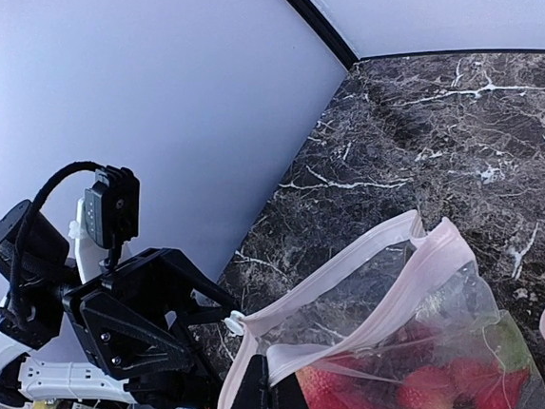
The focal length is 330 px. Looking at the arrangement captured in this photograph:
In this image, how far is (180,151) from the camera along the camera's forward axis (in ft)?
1.930

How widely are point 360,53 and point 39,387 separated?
92.1cm

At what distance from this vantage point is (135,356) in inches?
8.05

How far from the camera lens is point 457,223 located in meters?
0.357

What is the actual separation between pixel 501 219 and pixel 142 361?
389 millimetres

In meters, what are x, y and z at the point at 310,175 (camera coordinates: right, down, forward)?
(0.071, -0.054, 0.605)

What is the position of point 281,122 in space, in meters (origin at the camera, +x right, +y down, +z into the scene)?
(0.019, -0.177, 0.686)

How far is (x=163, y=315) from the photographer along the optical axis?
0.251 meters

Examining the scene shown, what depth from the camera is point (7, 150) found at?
41.9 centimetres

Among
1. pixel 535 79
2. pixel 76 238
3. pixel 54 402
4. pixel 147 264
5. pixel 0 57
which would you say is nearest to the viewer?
pixel 76 238

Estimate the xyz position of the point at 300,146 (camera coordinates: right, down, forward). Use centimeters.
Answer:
(6.2, -13.1, 72.4)

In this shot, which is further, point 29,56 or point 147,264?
point 29,56

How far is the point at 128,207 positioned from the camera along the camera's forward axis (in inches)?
8.42

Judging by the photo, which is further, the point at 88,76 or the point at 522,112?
the point at 88,76

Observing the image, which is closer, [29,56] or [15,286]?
[15,286]

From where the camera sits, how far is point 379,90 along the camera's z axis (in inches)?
23.15

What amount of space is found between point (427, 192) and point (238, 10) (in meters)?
0.500

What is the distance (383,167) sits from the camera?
1.607ft

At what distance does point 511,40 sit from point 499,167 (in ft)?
0.870

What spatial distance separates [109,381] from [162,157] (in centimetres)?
39.2

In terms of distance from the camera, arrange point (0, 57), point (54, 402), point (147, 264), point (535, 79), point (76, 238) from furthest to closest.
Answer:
point (54, 402), point (0, 57), point (535, 79), point (147, 264), point (76, 238)

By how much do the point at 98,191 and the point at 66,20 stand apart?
453 millimetres

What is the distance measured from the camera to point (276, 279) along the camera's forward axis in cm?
53.0
